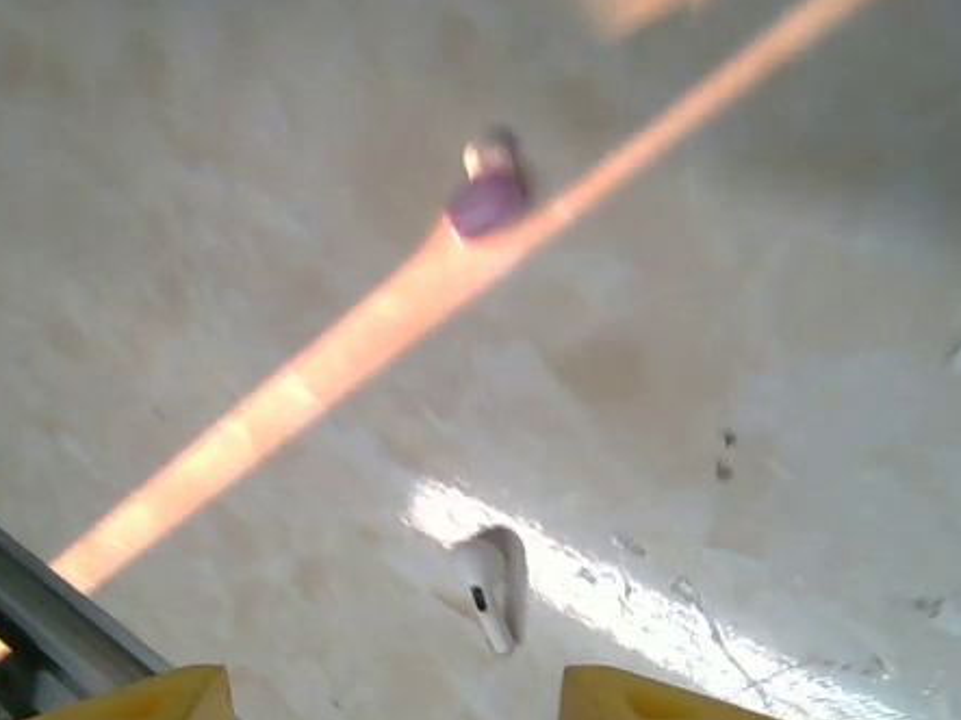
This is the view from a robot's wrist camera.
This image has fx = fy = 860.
To line up with the whitish earbud at (489, 586), the gripper should sidestep right.
The gripper backs away from the purple earbud at (487, 200) by moving to the left.
The vertical direction in the picture that takes the whitish earbud at (489, 586) to the purple earbud at (487, 200) is up.
